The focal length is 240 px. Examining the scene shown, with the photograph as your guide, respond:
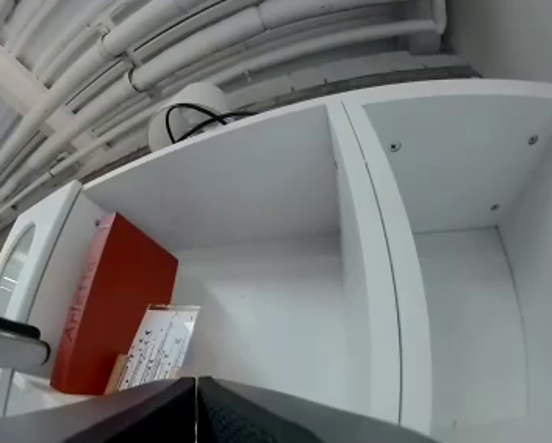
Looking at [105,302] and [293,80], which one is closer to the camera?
[105,302]

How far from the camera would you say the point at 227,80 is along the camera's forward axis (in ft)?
2.635

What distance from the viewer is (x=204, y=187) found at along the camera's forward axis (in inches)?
12.98

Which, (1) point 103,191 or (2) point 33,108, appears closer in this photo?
(1) point 103,191

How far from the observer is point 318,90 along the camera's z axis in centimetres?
85.5

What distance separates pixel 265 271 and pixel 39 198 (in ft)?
6.215

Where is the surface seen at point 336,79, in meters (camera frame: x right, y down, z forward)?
(0.241, -0.513, 0.858)

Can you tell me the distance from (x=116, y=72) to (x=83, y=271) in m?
1.262

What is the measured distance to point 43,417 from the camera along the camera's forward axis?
0.032 metres

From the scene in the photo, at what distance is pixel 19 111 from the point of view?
816mm

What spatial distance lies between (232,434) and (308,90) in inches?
38.80

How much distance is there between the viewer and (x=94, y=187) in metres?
0.311

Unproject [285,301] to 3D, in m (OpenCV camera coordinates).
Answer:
(0.019, 0.129, 0.383)

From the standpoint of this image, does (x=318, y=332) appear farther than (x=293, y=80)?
No

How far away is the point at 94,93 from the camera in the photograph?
104.3cm

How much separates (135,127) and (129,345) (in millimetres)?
970

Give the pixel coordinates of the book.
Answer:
[111, 304]

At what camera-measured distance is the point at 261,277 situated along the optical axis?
0.416m
